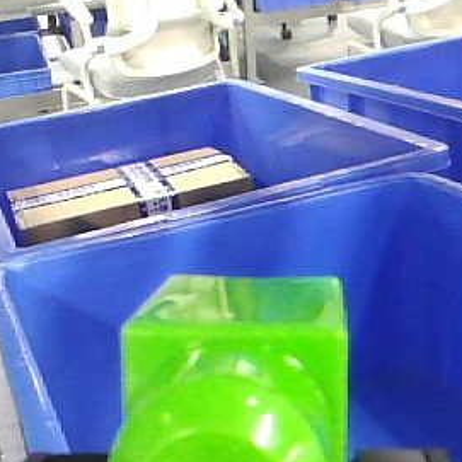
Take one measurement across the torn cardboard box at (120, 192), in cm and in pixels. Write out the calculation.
Real size ≈ 25.6 cm
Edges: (15, 219), (237, 164)
Size in pixels = √((237 - 15)² + (219 - 164)²) = 229 px
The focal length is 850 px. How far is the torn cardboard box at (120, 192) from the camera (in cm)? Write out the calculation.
Depth = focal length × real size / size in pixels = 850 × 25.6 / 229 = 95.0 cm
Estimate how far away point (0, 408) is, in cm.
69.1
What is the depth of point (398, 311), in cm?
65.2
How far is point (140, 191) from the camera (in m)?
0.933
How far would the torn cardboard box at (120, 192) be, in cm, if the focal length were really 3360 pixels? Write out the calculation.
Depth = focal length × real size / size in pixels = 3360 × 25.6 / 229 = 375.6 cm
